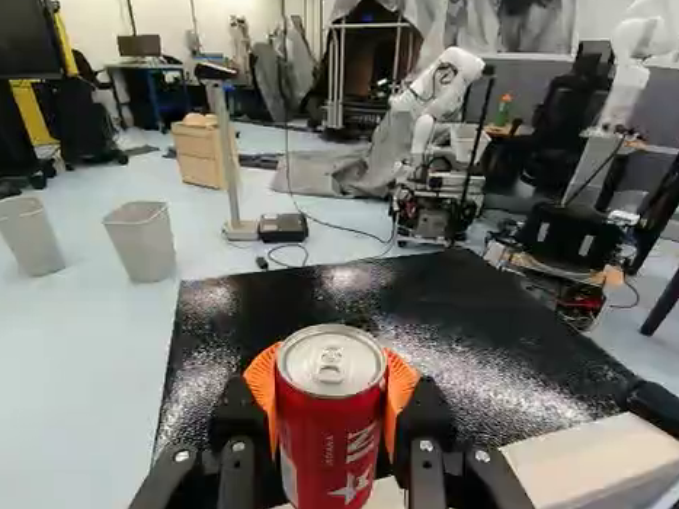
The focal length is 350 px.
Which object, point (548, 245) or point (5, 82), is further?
point (5, 82)

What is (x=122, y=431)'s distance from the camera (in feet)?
3.60

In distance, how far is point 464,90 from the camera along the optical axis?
2268mm

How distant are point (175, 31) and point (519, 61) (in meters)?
6.11

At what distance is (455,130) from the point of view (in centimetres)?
247.0

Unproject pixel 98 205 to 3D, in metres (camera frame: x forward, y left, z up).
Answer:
(3.044, 2.077, 0.408)

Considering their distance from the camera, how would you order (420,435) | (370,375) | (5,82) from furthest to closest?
(5,82)
(370,375)
(420,435)

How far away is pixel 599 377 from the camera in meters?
0.34

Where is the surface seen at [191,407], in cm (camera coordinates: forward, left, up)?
(29.8, 13.5, -14.0)

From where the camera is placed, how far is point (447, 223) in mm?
2403

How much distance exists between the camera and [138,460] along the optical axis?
1.01 m

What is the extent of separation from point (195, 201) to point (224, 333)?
3.14m

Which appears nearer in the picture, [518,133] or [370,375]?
[370,375]

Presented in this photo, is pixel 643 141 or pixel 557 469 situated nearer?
pixel 557 469

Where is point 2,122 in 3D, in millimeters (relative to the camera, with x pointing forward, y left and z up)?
(3061, 2886, 1118)

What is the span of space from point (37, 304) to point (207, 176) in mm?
2029

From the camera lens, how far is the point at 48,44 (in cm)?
279.5

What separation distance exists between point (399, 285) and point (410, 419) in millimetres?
364

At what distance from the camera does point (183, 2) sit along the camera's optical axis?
652.9cm

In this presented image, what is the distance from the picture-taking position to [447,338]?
38.9cm

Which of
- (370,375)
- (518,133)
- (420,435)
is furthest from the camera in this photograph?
(518,133)

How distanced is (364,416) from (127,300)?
200.3 cm

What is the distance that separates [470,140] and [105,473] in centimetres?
250.7
